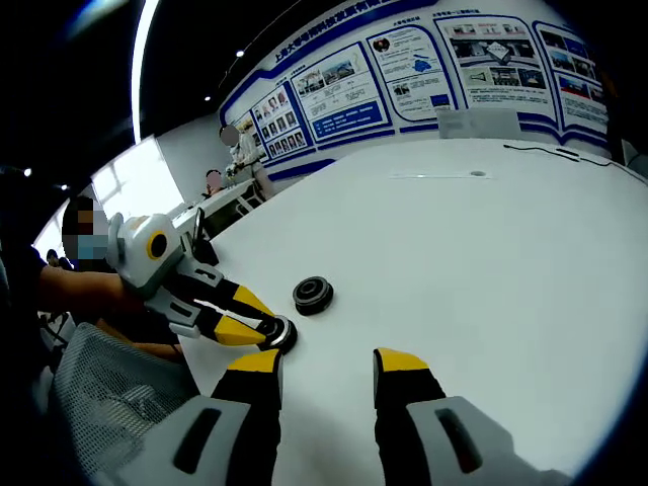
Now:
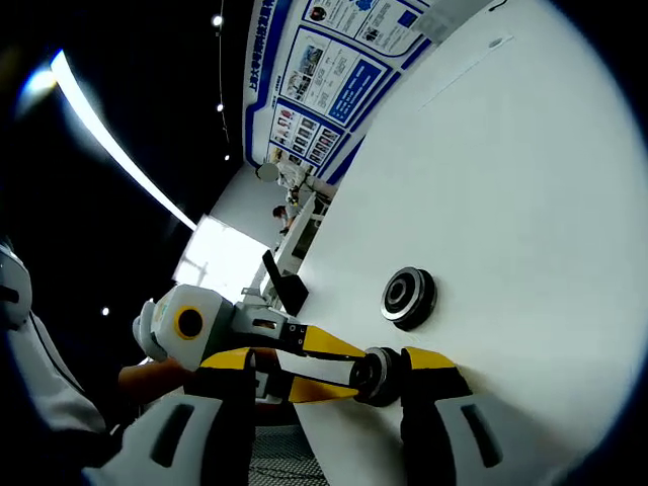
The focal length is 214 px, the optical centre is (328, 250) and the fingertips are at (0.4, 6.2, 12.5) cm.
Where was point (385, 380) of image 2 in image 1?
[283, 338]
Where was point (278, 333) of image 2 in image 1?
[216, 284]
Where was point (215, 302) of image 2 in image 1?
[177, 239]
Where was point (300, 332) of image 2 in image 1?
[232, 287]
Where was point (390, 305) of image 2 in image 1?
[300, 293]
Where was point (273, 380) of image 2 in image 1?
[203, 315]
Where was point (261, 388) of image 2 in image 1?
[192, 318]
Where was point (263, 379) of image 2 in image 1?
[196, 312]
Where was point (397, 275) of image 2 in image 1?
[313, 278]
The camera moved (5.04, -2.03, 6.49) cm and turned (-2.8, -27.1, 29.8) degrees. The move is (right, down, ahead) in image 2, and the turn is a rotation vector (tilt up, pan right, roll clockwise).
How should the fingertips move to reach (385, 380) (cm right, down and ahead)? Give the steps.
Match in image 1: (283, 338)
Lens distortion: too large to triangulate
Depth ≈ 10.9 cm
Right of the camera ≈ 3.5 cm
Down from the camera ≈ 7.8 cm
From the fingertips = (right, down, depth) - fingertips = (3.5, 7.8, 10.9) - (0.4, 6.2, 12.5) = (3.1, 1.6, -1.6) cm
Between the fingers? maybe
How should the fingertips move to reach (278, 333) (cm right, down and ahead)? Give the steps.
Match in image 1: (216, 284)
Lens distortion: too large to triangulate
Depth ≈ 15.5 cm
Right of the camera ≈ -3.8 cm
Down from the camera ≈ 6.4 cm
From the fingertips = (right, down, depth) - fingertips = (-3.8, 6.4, 15.5) - (0.4, 6.2, 12.5) = (-4.2, 0.2, 3.0) cm
Between the fingers? no
